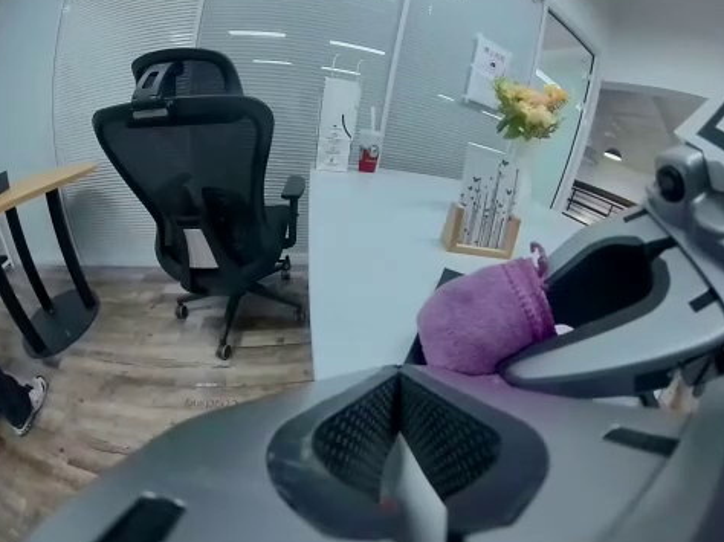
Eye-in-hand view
Query: How wide do my fingers need to spread to hold the purple knitted cloth seen at 483,316?
Result: About 0.042 metres.
